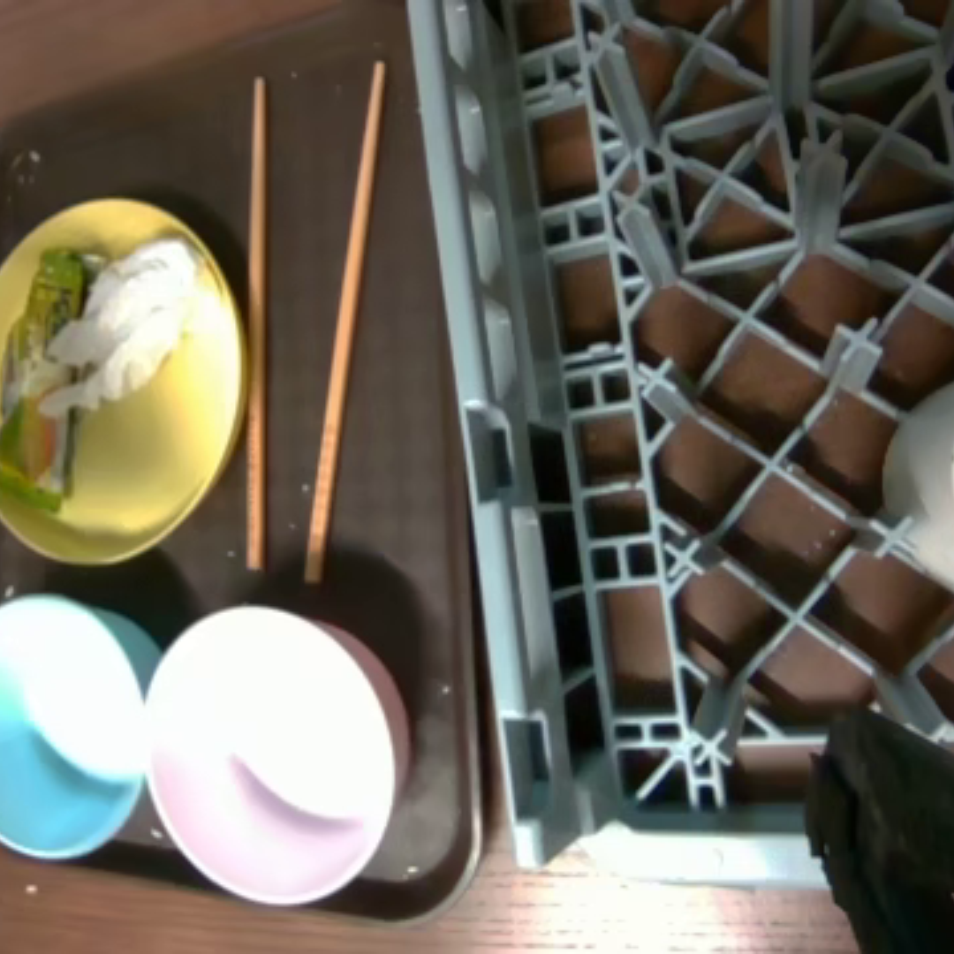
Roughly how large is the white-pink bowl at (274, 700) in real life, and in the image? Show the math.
Physical span ≈ 12.2 cm
Edges: (225, 887), (313, 623)
Apparent span = √((313 − 225)² + (887 − 623)²) = 278 px
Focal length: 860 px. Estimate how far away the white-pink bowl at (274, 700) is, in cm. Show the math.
Depth = focal length × physical span / apparent span = 860 × 12.2 / 278 = 37.7 cm
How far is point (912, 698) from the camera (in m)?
0.285
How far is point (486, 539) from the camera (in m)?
0.260
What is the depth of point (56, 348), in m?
0.441
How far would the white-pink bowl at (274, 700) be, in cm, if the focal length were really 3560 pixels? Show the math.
Depth = focal length × physical span / apparent span = 3560 × 12.2 / 278 = 156.2 cm
